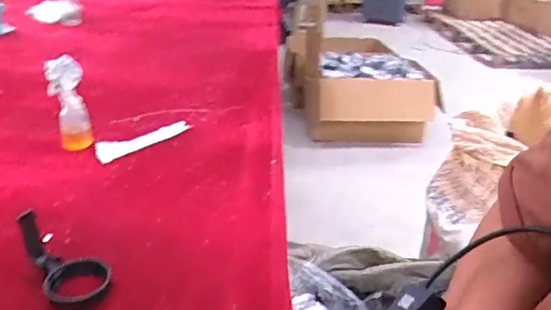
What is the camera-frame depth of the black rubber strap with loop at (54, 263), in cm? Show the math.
Edges: (16, 218), (109, 284)
Actual span across the view: about 13.3 cm
Apparent span = sqrt((109 - 16)^2 + (284 - 218)^2) = 114 px
Focal length: about 480 px
Distance = focal length * actual span / apparent span = 480 * 13.3 / 114 = 56.0 cm
